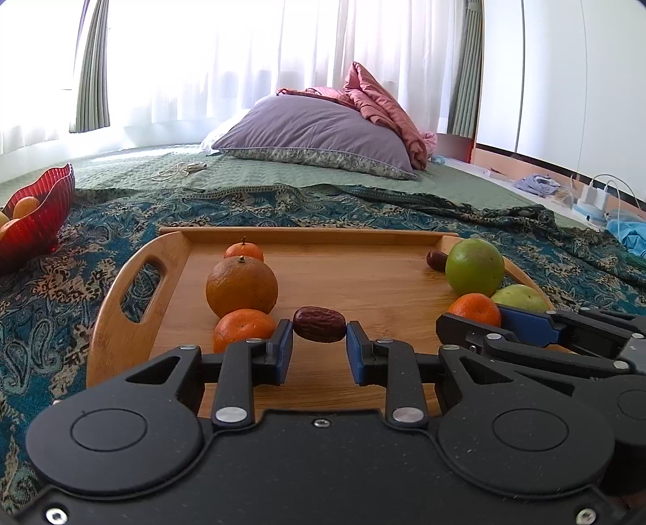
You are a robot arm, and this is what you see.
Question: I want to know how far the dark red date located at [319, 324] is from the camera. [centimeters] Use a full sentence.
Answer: Looking through the camera, the dark red date located at [319, 324] is about 15.6 cm away.

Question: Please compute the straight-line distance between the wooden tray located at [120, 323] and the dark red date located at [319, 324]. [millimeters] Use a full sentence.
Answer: The distance of the wooden tray located at [120, 323] from the dark red date located at [319, 324] is about 130 mm.

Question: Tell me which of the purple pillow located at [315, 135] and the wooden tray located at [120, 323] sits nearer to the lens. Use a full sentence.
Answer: Weighing the purple pillow located at [315, 135] against the wooden tray located at [120, 323] for camera distance, the nearer is the wooden tray.

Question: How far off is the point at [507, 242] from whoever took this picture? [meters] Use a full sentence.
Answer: The point at [507, 242] appears at a camera distance of 0.447 m.

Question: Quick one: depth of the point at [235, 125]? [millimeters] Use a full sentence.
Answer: The point at [235, 125] appears at a camera distance of 975 mm.

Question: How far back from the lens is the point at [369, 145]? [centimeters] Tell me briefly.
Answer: The point at [369, 145] is at a depth of 88.4 cm.

